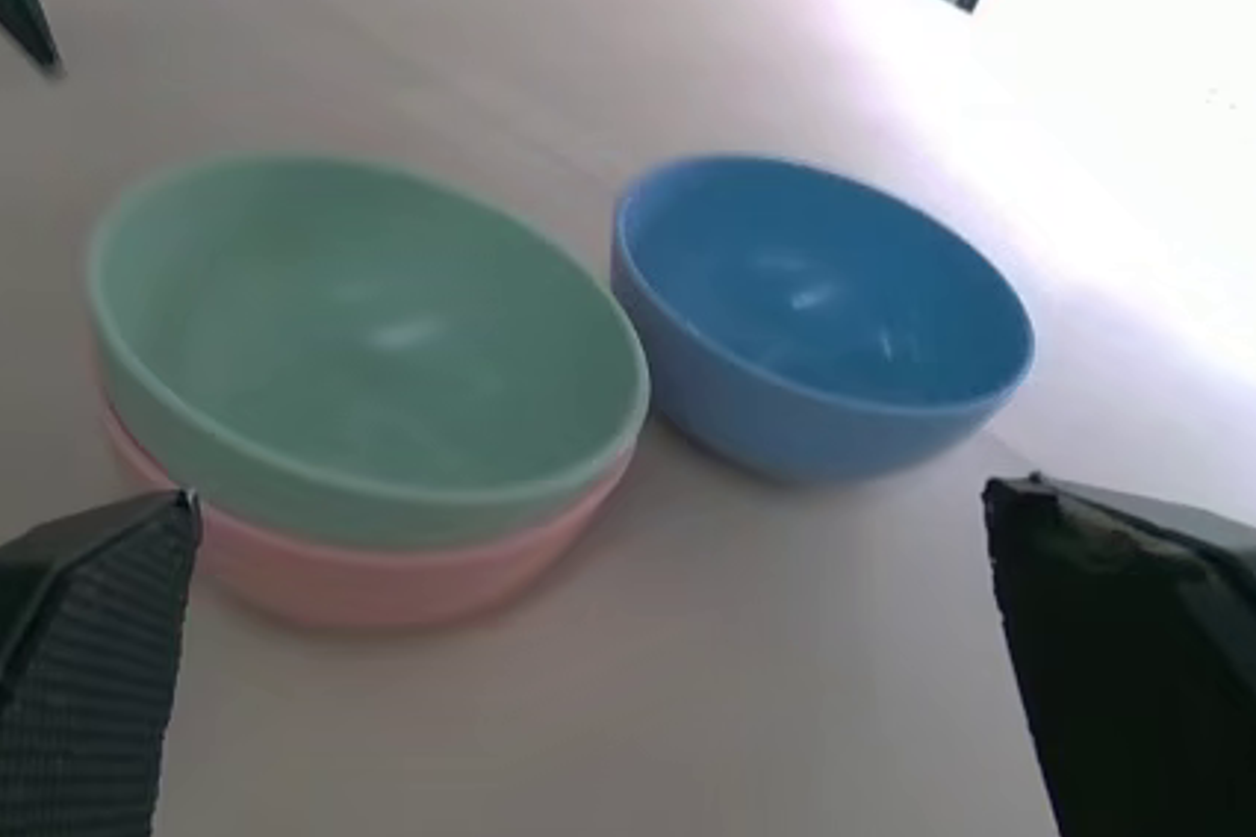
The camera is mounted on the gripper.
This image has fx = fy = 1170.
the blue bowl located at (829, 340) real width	11.8 cm.
